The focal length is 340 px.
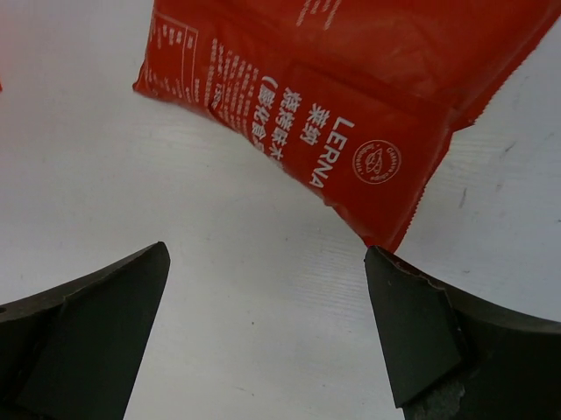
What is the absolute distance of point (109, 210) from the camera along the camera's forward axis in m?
0.357

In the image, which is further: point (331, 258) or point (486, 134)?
point (331, 258)

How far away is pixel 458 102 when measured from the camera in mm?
171

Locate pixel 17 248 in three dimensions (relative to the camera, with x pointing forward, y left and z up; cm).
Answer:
(40.9, 31.7, -4.0)

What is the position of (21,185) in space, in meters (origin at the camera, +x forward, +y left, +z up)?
(0.393, 0.301, 0.034)

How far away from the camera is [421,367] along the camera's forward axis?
9.3cm

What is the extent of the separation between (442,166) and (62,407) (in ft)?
0.831

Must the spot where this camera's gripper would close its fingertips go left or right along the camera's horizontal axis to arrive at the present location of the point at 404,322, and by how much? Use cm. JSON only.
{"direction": "right", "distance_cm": 4.5}

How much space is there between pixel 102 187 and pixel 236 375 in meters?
0.235

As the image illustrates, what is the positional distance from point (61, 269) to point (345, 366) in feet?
1.079

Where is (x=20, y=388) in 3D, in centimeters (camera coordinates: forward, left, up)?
(6.7, 5.1, -3.4)

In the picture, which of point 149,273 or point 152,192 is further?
point 152,192

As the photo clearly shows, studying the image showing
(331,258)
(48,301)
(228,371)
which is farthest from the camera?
(228,371)

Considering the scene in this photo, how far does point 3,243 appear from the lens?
1.364 ft

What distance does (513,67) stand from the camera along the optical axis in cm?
22.6

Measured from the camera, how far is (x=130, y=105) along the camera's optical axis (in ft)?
1.085

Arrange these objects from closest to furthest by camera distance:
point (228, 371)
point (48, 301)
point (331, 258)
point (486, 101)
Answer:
point (48, 301) < point (486, 101) < point (331, 258) < point (228, 371)

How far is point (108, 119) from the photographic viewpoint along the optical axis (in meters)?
0.342

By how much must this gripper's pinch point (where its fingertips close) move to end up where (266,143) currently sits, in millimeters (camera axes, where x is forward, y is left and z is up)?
(68, 3, 62)

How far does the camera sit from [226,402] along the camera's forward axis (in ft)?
1.112

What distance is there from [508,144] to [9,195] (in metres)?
0.509

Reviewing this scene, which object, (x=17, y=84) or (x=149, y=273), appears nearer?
(x=149, y=273)

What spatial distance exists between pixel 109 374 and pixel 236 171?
222 mm

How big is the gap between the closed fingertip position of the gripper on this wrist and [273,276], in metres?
0.160

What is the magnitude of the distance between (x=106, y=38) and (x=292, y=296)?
0.303 meters

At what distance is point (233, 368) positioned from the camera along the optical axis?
0.331 m

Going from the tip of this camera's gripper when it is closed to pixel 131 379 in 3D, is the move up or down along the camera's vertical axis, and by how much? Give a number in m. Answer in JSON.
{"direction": "down", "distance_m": 0.040}
